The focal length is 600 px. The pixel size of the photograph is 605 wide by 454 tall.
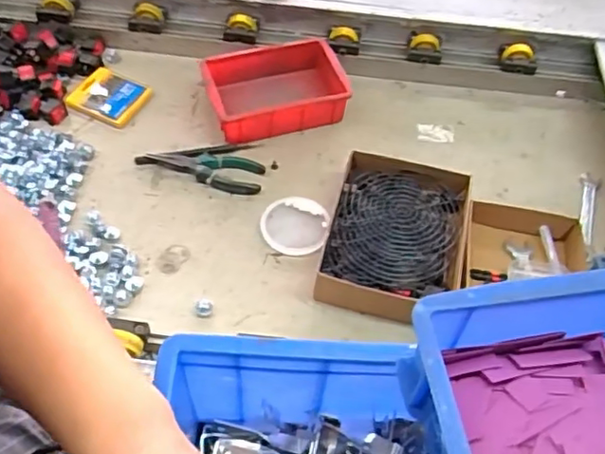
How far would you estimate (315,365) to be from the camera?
445 millimetres

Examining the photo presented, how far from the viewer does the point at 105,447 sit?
0.26m

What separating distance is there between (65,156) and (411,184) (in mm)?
469

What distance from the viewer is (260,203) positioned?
810mm

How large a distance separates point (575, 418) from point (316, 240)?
0.42m

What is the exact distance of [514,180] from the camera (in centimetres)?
87.0

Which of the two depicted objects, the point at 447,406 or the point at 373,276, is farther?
the point at 373,276

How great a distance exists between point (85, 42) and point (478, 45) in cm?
61.9

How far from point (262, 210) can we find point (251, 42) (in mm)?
307

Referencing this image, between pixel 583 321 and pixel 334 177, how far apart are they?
478 millimetres

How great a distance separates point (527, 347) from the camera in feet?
1.39

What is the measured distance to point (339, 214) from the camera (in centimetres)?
76.1

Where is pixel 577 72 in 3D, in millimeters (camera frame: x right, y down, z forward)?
(436, -244, 953)

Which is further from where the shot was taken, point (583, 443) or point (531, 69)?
point (531, 69)

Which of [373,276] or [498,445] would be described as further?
[373,276]

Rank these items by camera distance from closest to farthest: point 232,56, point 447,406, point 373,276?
point 447,406 → point 373,276 → point 232,56

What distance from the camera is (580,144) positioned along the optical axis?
0.91 metres

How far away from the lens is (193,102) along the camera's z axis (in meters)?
0.92

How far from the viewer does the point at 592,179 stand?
87.2 centimetres

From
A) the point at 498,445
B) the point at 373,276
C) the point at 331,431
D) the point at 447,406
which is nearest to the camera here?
the point at 447,406

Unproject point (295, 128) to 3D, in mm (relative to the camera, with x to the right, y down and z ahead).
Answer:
(-10, -144, 882)

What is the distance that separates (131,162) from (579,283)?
623 millimetres

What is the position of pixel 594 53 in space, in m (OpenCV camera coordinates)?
(0.458, -0.272, 0.944)
